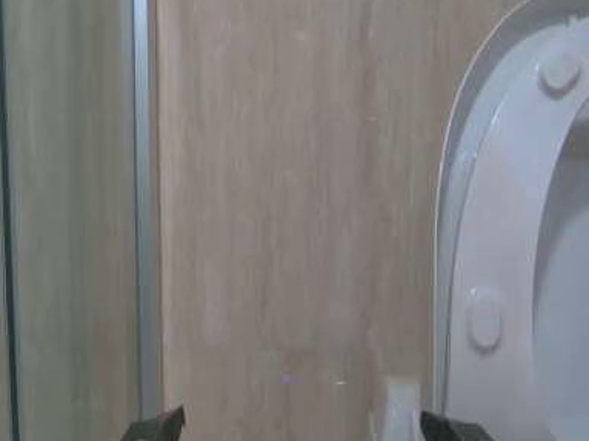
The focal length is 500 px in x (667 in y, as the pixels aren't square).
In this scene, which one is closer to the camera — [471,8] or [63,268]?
[63,268]

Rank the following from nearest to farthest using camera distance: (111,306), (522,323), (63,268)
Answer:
(522,323)
(63,268)
(111,306)

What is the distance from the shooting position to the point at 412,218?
872 mm

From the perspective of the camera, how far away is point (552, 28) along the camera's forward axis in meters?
0.578

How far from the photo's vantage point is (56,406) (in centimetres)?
56.8

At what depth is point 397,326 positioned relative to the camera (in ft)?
2.871

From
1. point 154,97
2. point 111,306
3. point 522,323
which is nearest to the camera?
point 522,323

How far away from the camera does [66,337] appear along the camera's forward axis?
605 millimetres

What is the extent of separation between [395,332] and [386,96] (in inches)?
12.08

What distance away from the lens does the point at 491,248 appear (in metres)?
0.501

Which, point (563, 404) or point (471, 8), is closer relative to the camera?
point (563, 404)

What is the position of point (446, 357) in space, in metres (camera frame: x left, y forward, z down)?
(-0.153, 0.499, 0.104)

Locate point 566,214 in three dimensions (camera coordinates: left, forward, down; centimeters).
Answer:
(-30.6, 56.6, -0.4)

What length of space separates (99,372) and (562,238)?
2.006 feet

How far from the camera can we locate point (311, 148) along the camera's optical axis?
2.827 feet

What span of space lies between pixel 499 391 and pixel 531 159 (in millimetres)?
178

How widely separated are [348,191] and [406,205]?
103 mm

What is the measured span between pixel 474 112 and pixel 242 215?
435 mm

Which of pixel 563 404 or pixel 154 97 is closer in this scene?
pixel 563 404

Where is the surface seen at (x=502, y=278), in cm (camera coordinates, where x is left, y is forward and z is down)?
(-20.5, 49.6, 4.4)

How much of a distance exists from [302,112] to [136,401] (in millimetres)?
459

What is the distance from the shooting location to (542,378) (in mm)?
551

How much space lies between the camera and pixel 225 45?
0.862 meters
